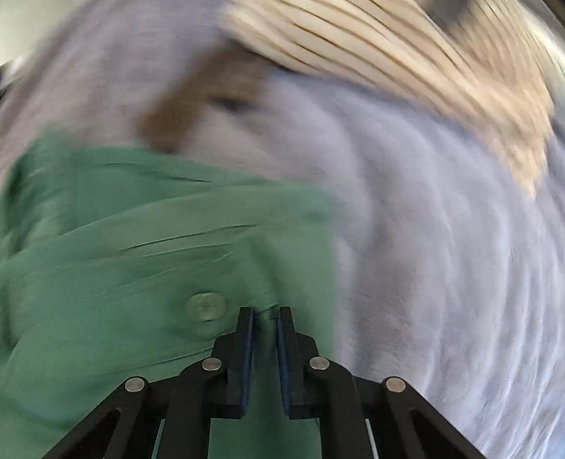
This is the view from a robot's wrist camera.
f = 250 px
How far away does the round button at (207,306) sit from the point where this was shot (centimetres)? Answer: Looks like 12.8 centimetres.
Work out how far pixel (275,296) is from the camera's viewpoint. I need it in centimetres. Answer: Looks like 13.2 centimetres.
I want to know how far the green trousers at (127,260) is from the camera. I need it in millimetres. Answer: It's 129 millimetres away.
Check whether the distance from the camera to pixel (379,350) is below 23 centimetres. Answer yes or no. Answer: yes
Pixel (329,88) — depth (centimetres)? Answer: It's about 19.6 centimetres away.
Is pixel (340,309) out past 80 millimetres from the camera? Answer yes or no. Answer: yes
